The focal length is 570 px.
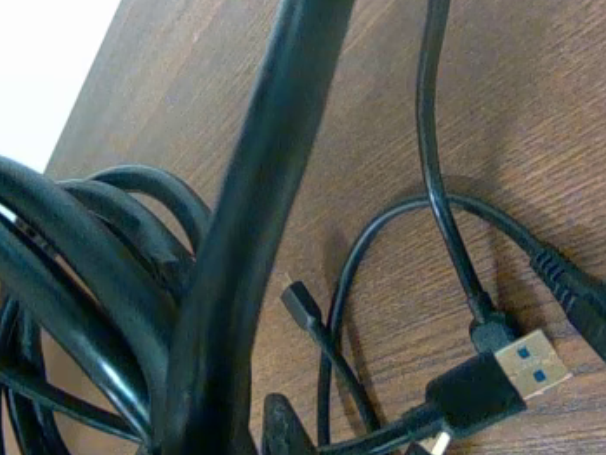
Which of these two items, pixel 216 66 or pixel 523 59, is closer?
pixel 523 59

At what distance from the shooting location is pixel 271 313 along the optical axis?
305 mm

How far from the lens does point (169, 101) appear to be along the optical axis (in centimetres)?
42.4

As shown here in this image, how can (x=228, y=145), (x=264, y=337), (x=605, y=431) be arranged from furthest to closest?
(x=228, y=145), (x=264, y=337), (x=605, y=431)

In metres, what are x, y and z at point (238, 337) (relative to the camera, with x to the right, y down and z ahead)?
(-0.008, 0.013, 0.068)

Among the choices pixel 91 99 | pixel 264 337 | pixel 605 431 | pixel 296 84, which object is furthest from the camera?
pixel 91 99

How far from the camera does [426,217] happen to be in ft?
0.74

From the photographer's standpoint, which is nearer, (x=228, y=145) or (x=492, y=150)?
(x=492, y=150)

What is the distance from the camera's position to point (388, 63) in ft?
0.80

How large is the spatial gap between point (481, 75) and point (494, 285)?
7.4 cm

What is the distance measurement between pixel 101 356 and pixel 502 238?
0.500ft

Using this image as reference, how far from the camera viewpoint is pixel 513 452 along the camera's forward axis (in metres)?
0.19

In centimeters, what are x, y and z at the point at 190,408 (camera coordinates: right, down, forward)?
(-1.4, 2.2, 6.6)

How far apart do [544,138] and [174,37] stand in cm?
31.4

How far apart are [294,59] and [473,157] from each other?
0.15 metres

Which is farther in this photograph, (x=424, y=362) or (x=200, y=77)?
(x=200, y=77)

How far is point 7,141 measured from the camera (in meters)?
0.68

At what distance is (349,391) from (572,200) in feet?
0.42

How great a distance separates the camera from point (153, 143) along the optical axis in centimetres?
44.6

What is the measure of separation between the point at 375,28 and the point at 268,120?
0.20m

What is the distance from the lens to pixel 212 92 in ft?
1.21

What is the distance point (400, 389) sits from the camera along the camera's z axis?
23.3 centimetres

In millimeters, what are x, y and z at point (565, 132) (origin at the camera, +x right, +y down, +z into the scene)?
(81, -29, 183)
